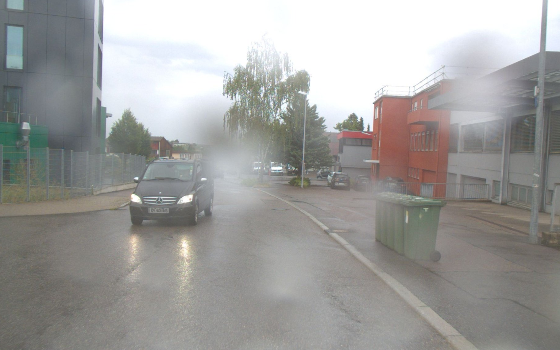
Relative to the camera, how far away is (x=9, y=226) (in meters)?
13.5

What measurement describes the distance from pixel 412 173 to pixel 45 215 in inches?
1587

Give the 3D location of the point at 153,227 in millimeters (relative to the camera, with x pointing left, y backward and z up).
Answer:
(3512, -13788, -1370)

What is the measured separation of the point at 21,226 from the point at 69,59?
2608 centimetres

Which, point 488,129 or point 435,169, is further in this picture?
point 435,169

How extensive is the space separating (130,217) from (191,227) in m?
3.43

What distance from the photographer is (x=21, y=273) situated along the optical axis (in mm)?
7425

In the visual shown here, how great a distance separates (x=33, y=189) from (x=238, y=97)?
97.3 ft

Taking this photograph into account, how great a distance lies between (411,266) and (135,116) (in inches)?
2465

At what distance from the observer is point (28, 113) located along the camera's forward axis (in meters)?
35.9

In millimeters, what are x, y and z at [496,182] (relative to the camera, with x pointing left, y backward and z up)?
(-12980, -29518, -444)

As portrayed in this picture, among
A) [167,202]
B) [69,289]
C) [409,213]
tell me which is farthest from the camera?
[167,202]

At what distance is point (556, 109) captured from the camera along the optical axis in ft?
72.5

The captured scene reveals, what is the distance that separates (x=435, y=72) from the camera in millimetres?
42579

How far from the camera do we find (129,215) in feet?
57.6

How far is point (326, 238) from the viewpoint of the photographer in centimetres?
1180

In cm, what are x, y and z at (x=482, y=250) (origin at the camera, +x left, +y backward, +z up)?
(-405, -986, -145)

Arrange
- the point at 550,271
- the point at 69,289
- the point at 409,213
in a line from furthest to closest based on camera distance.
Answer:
the point at 409,213
the point at 550,271
the point at 69,289

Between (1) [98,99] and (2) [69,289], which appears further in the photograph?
(1) [98,99]

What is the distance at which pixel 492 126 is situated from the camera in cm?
3117

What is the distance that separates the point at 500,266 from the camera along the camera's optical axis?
26.9 feet

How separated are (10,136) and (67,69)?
7024 millimetres

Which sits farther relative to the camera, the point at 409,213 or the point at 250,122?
the point at 250,122
